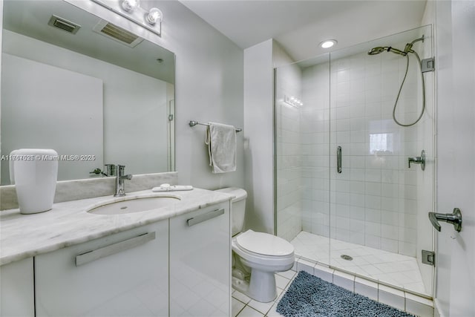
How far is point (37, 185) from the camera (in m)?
0.755
